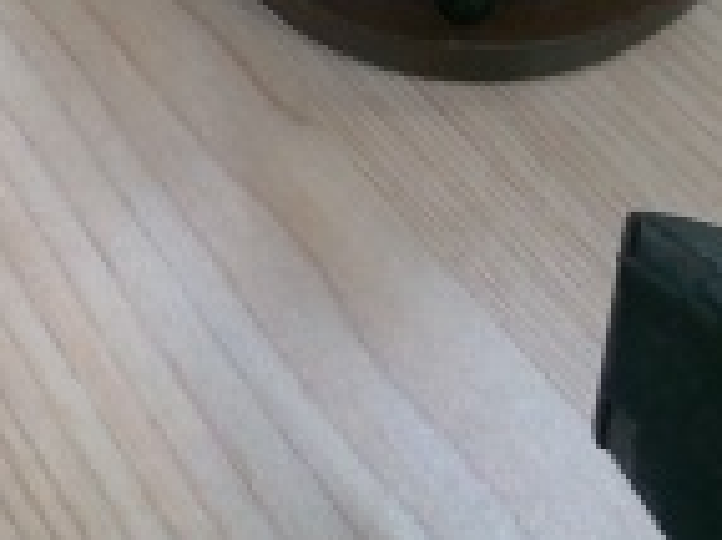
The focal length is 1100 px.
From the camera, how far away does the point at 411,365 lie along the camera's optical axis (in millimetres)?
180

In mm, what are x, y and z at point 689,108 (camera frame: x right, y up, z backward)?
(54, 28, -201)

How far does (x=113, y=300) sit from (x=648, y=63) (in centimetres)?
10.2

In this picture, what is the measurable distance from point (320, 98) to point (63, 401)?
7.0 centimetres

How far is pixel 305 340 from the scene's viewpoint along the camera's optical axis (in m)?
0.179

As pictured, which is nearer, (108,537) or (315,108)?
(108,537)

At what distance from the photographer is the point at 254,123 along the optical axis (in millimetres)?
193

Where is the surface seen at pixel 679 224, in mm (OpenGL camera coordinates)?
(25, 4, -98)

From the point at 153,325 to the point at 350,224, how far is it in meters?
0.037

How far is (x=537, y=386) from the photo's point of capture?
0.591ft

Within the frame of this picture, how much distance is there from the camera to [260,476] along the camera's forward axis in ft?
0.560

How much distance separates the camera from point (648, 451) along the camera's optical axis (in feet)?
0.326

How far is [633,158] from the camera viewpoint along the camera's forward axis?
19.7 centimetres

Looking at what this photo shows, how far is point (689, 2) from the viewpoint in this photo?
203 millimetres

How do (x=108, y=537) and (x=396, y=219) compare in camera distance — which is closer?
(x=108, y=537)

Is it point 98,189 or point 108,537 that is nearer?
point 108,537

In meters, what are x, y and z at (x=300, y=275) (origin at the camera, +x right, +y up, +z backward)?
(-0.011, -0.001, -0.183)

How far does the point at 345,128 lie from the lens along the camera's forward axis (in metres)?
0.194

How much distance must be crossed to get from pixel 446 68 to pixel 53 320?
80 mm

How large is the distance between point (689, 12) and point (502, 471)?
0.091m
